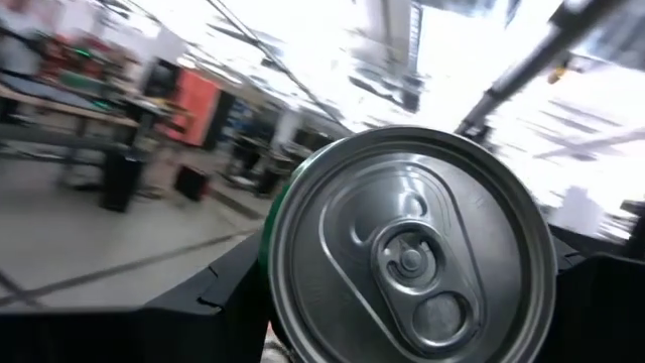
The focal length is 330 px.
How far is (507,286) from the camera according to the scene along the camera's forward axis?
0.078 meters

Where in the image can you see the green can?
(408, 253)

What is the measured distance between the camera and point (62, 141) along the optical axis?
117.49 inches

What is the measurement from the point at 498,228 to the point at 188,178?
4.692 metres

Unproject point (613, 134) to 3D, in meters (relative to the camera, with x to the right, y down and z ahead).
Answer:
(3.302, -0.566, 3.695)

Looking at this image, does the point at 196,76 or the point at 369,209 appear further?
the point at 196,76

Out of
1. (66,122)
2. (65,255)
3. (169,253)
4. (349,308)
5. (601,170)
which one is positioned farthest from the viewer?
(601,170)

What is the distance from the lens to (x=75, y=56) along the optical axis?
9.829ft

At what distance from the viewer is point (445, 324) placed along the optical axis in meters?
0.075

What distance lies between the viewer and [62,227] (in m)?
2.523

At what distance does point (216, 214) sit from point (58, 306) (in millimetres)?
2504

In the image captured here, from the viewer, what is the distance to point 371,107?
5.373 m

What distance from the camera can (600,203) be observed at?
3843 millimetres

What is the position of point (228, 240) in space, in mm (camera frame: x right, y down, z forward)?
(-1074, 628, 3644)

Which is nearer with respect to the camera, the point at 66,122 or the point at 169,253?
the point at 169,253

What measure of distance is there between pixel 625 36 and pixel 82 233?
401.7 cm

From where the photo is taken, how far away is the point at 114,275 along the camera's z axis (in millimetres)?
2275

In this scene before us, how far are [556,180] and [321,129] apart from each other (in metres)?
3.438
